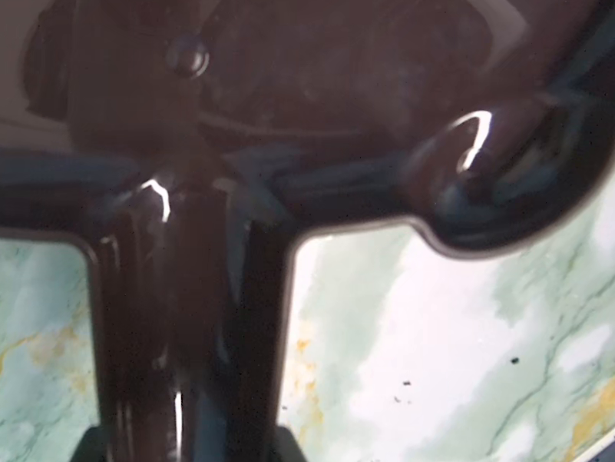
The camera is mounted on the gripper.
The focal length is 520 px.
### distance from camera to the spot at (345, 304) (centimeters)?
It's 14.8 centimeters away.

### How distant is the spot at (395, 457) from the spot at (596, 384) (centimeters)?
The distance is about 6.5 centimeters.

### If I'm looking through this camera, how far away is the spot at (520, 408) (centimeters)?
Maybe 19.1 centimeters.

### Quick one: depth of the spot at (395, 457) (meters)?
Around 0.189 meters.

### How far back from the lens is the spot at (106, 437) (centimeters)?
Close to 7.6 centimeters.

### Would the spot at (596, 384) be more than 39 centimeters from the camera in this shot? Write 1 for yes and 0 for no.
0

